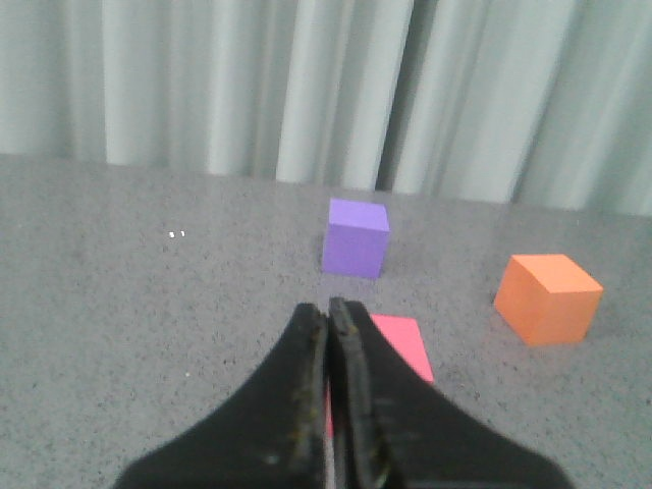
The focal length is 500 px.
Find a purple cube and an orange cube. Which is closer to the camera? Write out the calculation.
Purple cube: pixel (357, 239), depth ≈ 49.6 cm
Orange cube: pixel (546, 297), depth ≈ 43.4 cm
Depths: 43.4 < 49.6
Closer to the camera: orange cube
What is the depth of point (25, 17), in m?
0.61
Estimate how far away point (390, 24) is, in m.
0.63
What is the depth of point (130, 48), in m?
0.63
